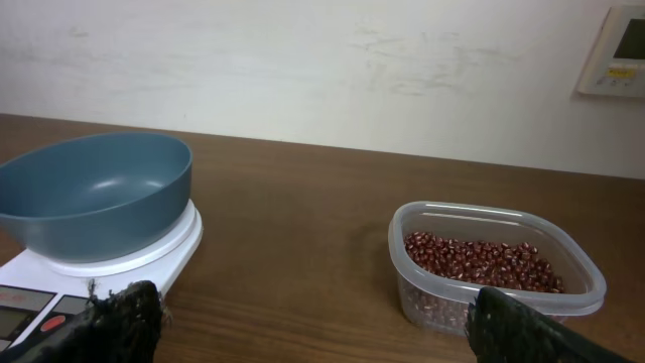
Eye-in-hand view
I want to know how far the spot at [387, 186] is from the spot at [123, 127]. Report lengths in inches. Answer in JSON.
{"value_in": 21.3}

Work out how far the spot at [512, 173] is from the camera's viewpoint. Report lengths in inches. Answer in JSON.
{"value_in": 22.5}

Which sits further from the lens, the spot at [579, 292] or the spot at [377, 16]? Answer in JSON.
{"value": "spot at [377, 16]"}

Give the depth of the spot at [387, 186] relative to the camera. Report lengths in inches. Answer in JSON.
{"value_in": 20.0}

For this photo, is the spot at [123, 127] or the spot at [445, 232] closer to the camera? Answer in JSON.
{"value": "spot at [445, 232]"}

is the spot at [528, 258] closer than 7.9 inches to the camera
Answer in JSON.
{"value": false}

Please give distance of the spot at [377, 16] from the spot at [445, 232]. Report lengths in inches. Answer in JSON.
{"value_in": 14.4}

